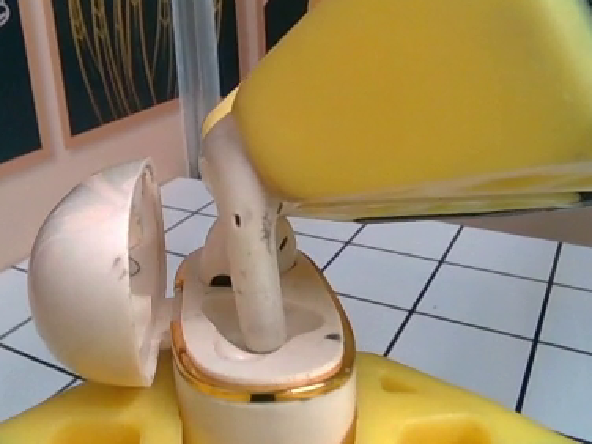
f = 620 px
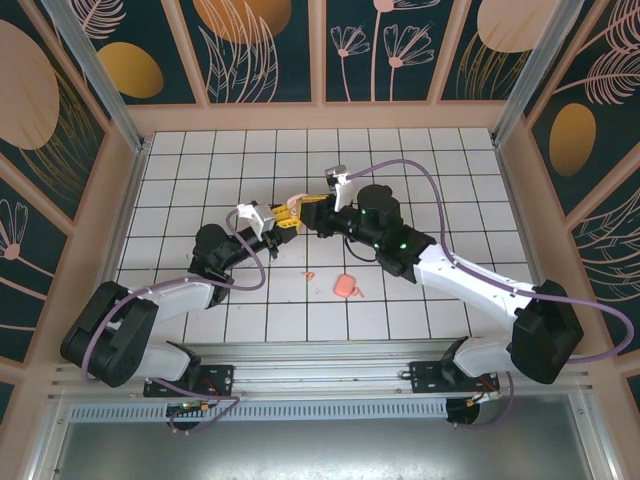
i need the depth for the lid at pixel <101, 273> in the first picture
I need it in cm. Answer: 6.6
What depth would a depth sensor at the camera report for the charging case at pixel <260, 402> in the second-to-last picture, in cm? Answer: 6.7
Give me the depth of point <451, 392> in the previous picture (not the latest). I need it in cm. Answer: 8.0
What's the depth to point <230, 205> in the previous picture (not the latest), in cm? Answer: 7.3
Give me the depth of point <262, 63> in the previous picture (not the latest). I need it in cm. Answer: 7.0
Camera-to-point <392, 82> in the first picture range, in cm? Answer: 6.4
